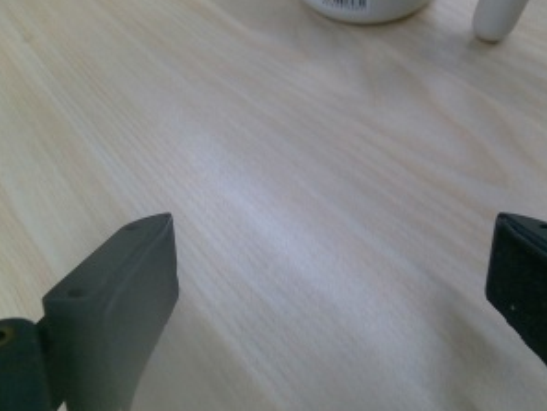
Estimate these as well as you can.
How far off is point (400, 247) from whoever took this picture? Answer: 0.127 m.
Are the camera and point (113, 94) separated by more than 0.12 m? True or false? Answer: True.
Depth-wise, how much farther is point (321, 192) than point (304, 323)? Answer: 0.022 m.
Identify the one closer to the camera: point (384, 54) or point (23, 214). Answer: Point (23, 214).
Can you tell how far point (466, 80) is from the camera? Answer: 0.160 m.
